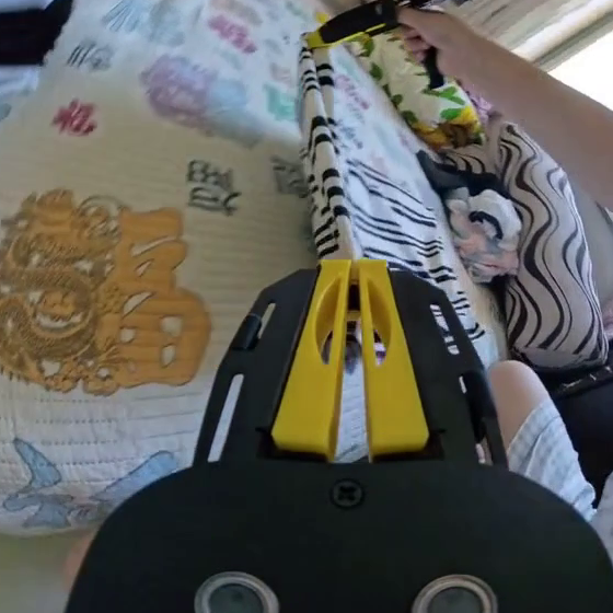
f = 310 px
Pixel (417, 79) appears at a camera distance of 922 millimeters.
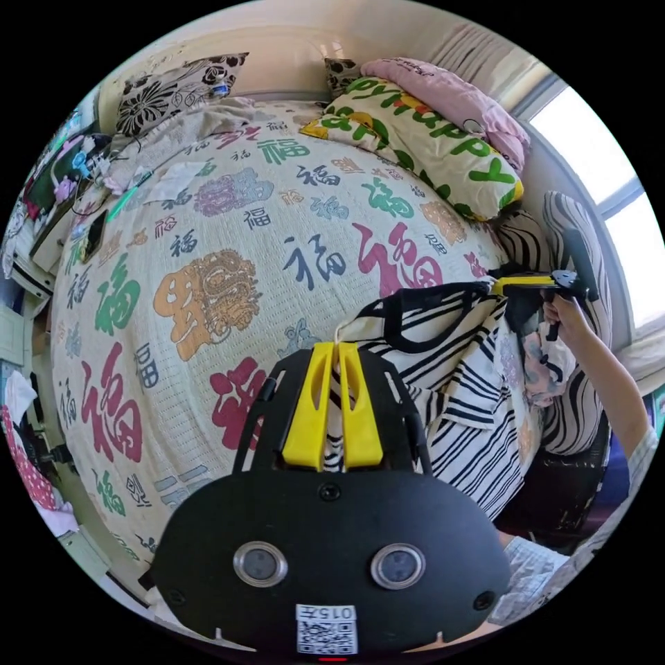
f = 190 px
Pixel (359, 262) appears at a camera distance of 327 millimeters.
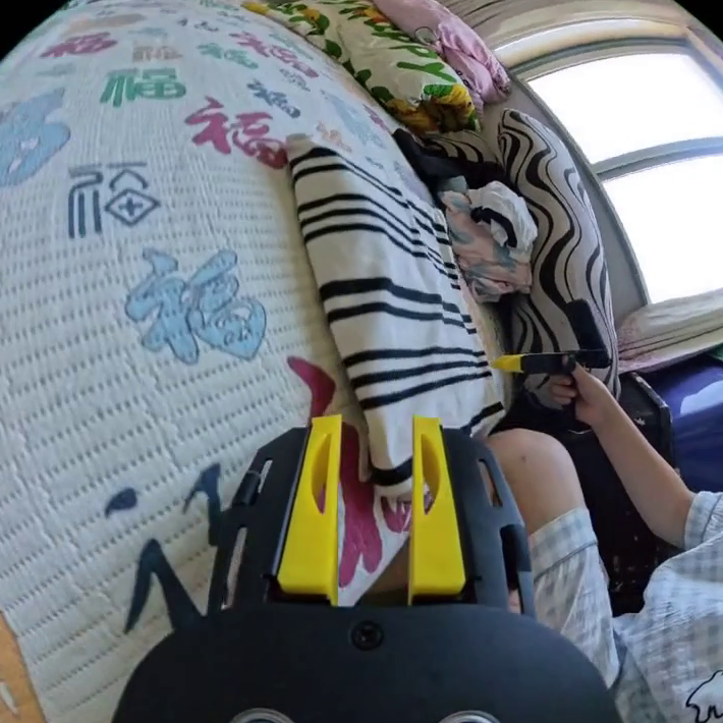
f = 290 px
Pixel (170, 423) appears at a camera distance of 117 millimeters.
